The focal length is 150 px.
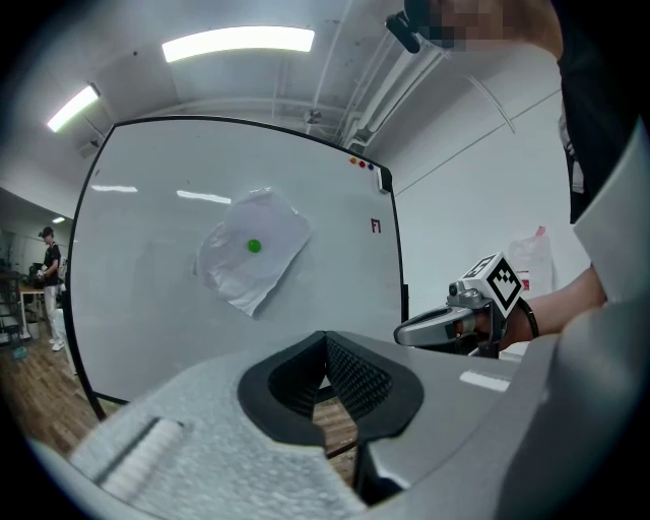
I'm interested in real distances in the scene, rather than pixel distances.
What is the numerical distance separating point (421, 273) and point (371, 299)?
1269 millimetres

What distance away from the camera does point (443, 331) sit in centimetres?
15.1

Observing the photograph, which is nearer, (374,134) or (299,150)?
(299,150)

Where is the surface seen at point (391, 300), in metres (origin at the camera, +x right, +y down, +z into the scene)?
(0.274, 0.177, 0.594)

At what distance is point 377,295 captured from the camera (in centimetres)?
55.9

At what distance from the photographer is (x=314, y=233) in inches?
18.36

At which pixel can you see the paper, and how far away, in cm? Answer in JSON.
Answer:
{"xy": [254, 259], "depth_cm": 37.3}

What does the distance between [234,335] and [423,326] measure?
0.402 meters

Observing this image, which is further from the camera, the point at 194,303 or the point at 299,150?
the point at 299,150

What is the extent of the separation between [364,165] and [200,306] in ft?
2.594

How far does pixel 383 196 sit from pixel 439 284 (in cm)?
118.1

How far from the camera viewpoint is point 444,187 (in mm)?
1252

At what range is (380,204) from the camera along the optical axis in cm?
63.6

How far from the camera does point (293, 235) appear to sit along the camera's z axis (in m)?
0.420

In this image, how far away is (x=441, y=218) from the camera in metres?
1.296

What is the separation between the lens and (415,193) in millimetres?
1577

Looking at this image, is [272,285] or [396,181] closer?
[272,285]

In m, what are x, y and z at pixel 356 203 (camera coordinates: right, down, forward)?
(0.123, -0.210, 0.569)
